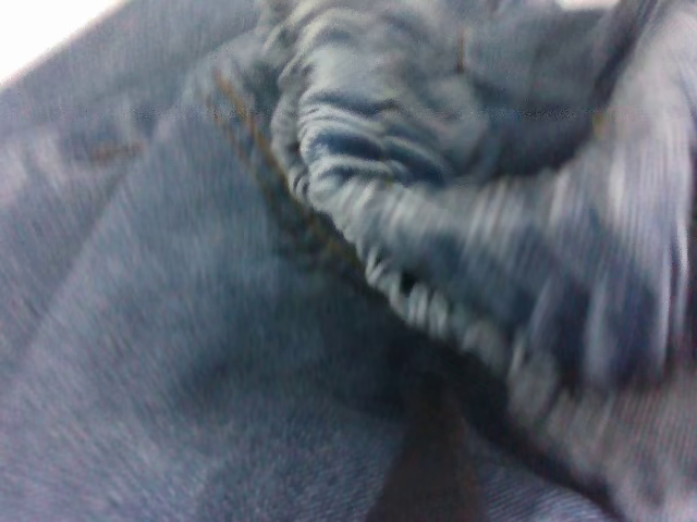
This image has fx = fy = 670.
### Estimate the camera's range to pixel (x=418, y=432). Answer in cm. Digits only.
10

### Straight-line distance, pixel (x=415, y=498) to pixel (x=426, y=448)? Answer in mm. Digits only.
13

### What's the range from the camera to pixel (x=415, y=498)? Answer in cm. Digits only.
9

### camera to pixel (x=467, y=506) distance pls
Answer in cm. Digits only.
8

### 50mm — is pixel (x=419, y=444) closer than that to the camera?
no

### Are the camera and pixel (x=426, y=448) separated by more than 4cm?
yes

